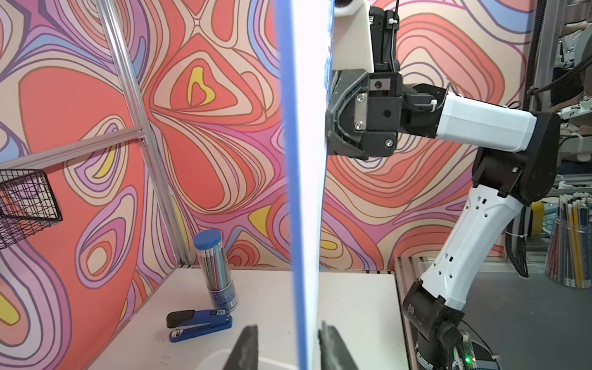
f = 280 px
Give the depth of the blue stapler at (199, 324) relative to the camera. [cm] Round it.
Approximately 67 centimetres
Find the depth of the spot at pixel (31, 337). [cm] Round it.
Approximately 57 centimetres
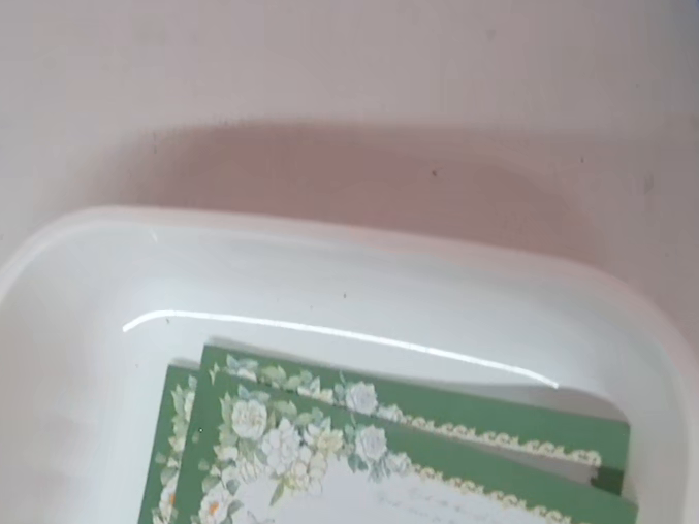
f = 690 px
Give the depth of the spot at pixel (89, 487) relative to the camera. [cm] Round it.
Approximately 30 centimetres
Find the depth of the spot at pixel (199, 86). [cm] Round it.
Approximately 34 centimetres
